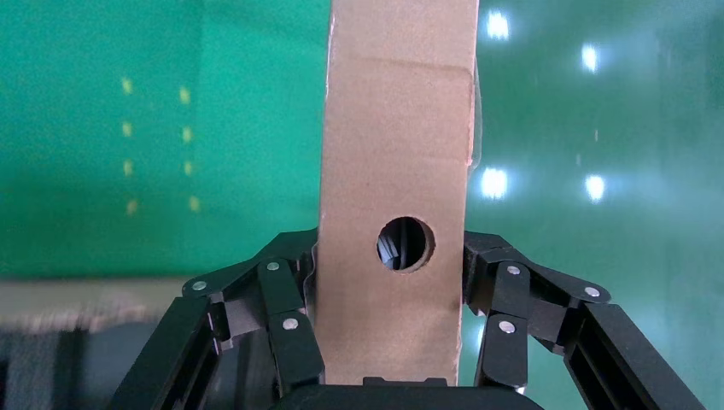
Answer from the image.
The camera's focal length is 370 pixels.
Operator: depth from camera for the spot at pixel (277, 84)
(Unit: inches) A rough figure will do.
Robot: ~23 inches
Operator: distance from camera to the spot at pixel (196, 255) (inches)? A rough figure will do.
Robot: ~21 inches
Operator: need distance the spot at pixel (214, 89) to the spot at pixel (68, 26)
(Unit: inches) A rough figure will do.
Robot: ~8 inches
